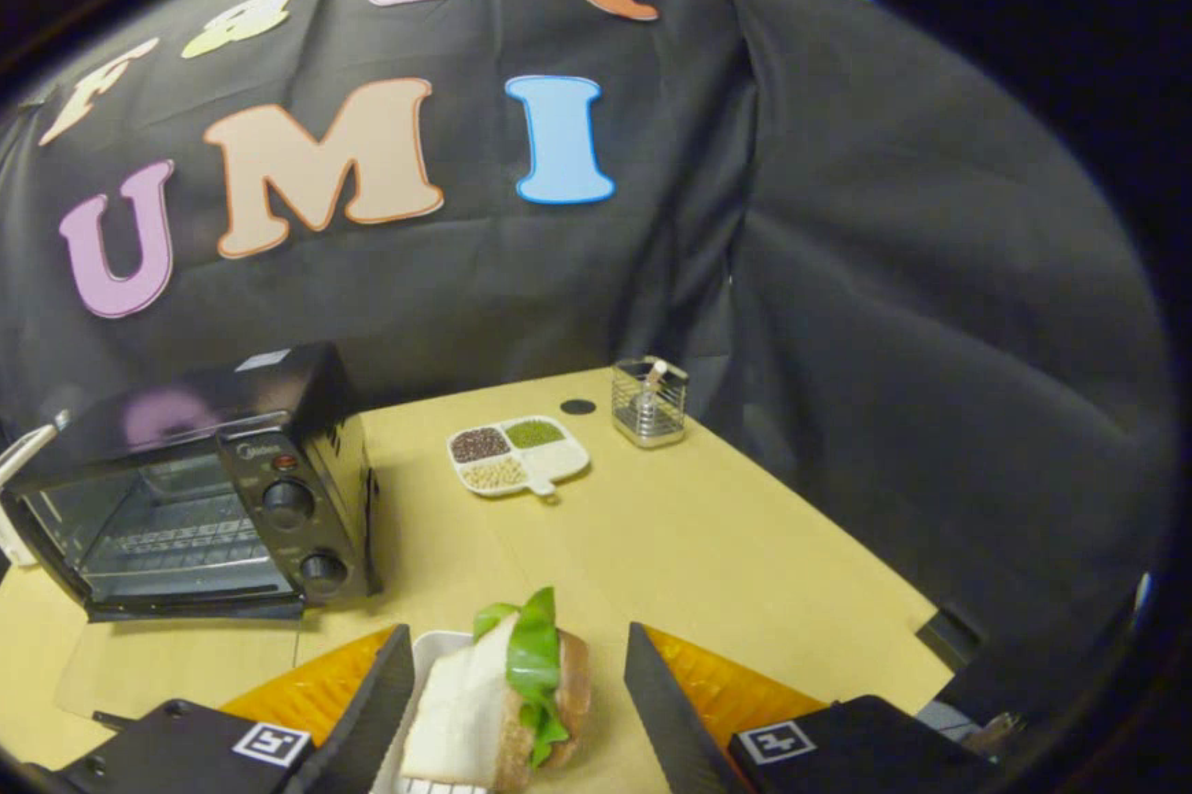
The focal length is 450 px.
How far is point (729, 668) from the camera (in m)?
0.098
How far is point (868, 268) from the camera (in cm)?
52.7
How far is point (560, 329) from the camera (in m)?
0.743
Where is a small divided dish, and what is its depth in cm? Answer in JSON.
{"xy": [513, 455], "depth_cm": 52.4}
